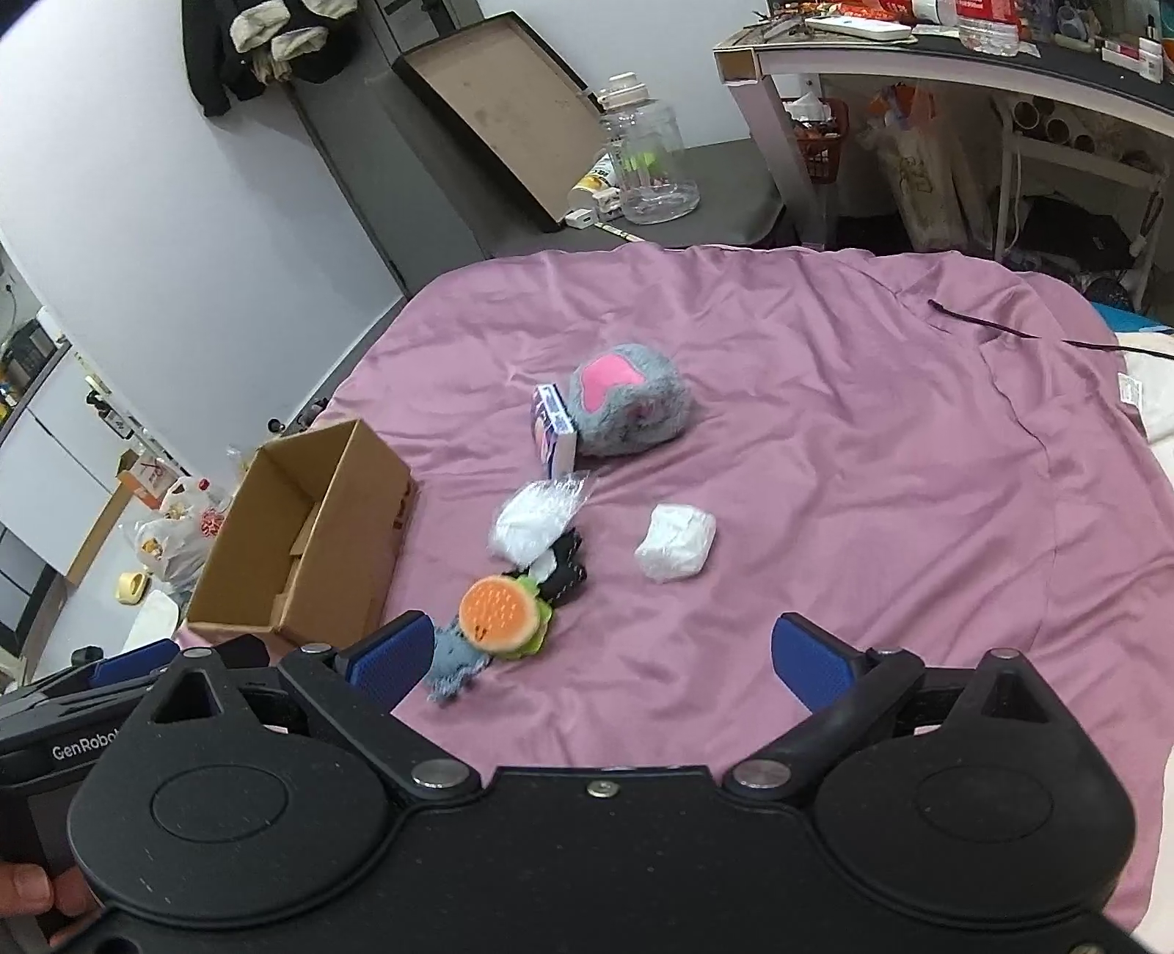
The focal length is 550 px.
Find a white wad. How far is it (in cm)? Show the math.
Pixel: (676, 544)
Edge pixels: (659, 582), (692, 506)
Size in the image = sqrt((692 - 659)^2 + (582 - 506)^2) = 83 px
Real size: about 5.1 cm
Depth = focal length * real size / size in the image = 550 * 5.1 / 83 = 33.8 cm
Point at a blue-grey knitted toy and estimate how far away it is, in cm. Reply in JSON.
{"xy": [456, 665], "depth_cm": 33.6}
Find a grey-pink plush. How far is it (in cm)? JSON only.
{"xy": [628, 401], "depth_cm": 37.3}
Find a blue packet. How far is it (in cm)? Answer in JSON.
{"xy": [552, 430], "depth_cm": 40.5}
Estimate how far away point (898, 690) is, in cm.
7.2
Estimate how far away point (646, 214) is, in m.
0.72
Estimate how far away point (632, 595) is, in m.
0.34
